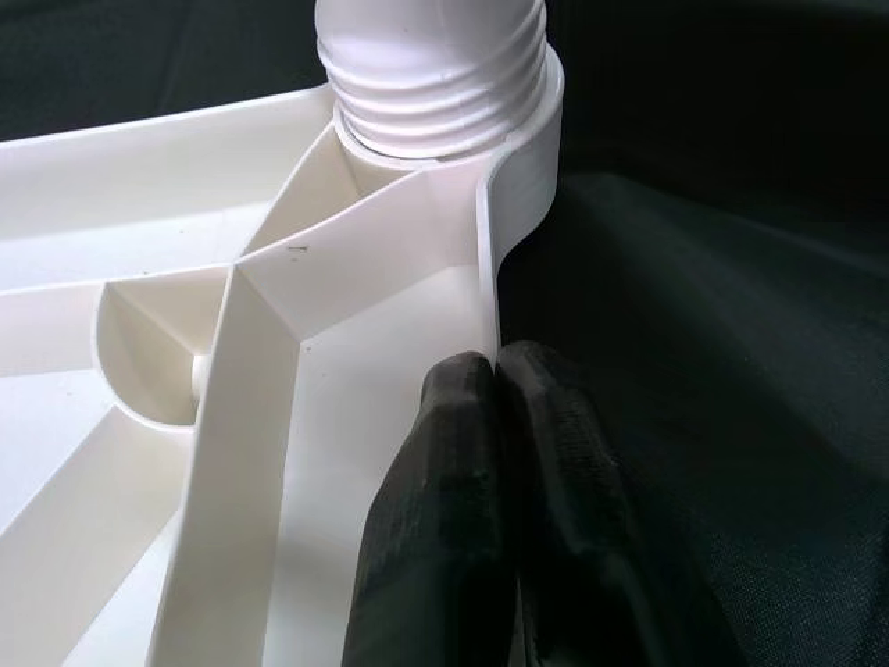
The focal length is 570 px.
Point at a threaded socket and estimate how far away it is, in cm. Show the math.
Location: (429, 82)
Endpoints: (329, 81), (539, 81)
Size in pixels = 539 - 329 = 210 px
True size ~ 4.6 cm
Depth = focal length * true size / size in pixels = 570 * 4.6 / 210 = 12.5 cm
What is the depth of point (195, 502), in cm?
10.8
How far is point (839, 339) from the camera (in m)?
0.13
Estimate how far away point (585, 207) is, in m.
0.16
